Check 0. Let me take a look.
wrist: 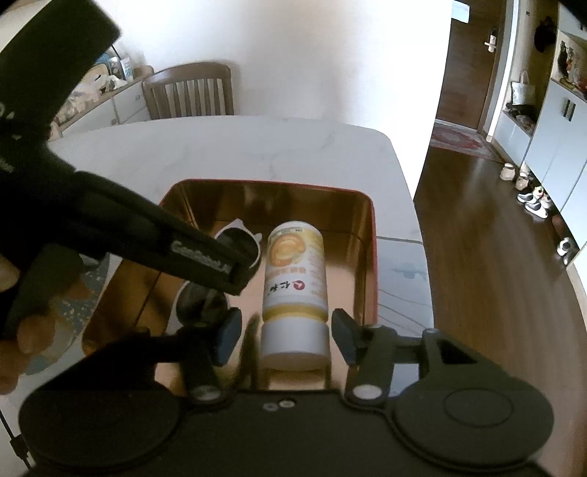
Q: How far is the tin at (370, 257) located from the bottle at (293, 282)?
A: roughly 0.057 m
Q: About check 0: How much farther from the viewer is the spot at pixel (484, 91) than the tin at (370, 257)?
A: roughly 1.599 m
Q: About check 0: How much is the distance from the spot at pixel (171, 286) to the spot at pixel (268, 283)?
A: roughly 0.103 m
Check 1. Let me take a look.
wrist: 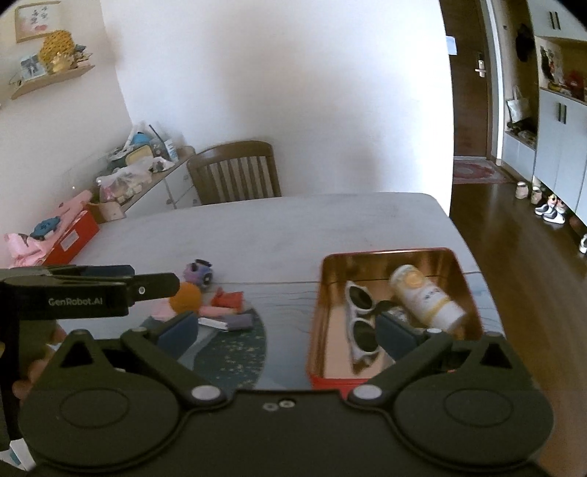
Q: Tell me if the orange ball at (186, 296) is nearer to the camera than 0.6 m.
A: yes
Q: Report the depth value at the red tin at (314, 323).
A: roughly 0.278 m
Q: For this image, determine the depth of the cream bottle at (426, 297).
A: roughly 0.278 m
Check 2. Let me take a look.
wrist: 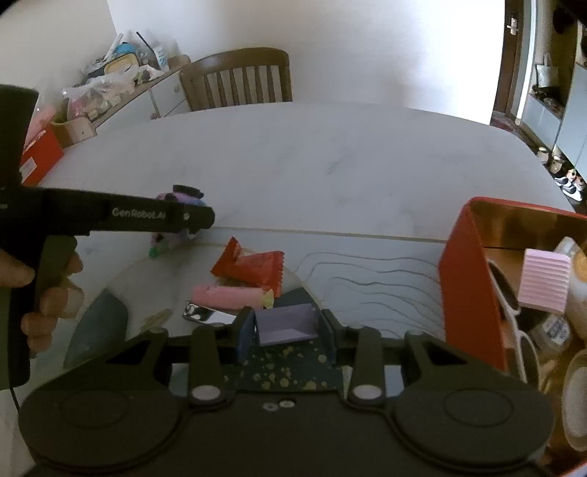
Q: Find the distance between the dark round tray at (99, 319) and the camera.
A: roughly 0.201 m
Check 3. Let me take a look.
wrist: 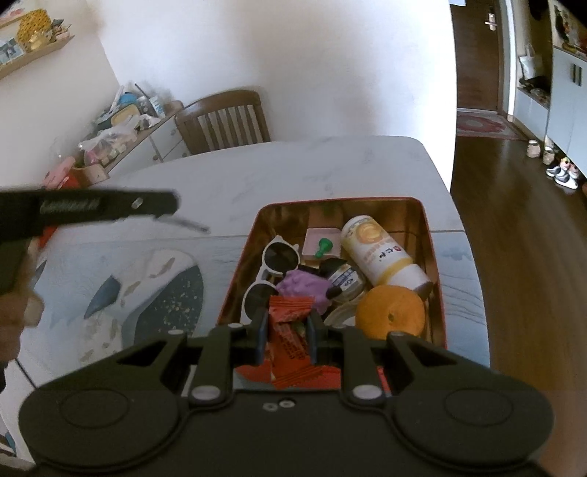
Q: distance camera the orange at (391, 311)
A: roughly 0.168 m
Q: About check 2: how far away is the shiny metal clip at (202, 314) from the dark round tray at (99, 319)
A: roughly 0.112 m
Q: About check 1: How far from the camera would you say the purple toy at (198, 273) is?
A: roughly 0.419 m
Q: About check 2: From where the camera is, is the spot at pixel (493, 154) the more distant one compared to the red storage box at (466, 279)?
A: yes
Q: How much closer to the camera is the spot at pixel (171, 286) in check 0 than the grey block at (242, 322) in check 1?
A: 0.132 m
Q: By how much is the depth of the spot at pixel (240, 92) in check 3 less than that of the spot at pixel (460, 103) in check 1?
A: 1.013 m
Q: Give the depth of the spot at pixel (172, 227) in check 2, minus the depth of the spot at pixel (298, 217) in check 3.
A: -0.160 m
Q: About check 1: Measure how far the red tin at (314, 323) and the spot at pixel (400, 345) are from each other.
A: roughly 0.184 m
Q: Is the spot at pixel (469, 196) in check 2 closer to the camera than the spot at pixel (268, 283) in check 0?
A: no
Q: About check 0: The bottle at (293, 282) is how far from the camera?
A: roughly 0.174 m
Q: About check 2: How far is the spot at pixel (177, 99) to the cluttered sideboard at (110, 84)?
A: roughly 0.325 m
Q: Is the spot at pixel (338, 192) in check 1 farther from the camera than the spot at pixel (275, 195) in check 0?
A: yes
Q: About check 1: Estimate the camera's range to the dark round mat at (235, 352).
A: roughly 0.334 m
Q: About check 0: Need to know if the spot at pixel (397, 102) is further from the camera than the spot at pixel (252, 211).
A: yes
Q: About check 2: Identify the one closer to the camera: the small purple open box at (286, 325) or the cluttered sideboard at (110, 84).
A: the small purple open box
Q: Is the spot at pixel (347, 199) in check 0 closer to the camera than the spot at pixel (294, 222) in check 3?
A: yes
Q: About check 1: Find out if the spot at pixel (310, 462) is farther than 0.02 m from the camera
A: yes
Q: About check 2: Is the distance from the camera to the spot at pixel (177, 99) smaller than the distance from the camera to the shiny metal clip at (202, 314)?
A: no
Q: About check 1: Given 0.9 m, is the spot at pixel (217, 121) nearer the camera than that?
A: no
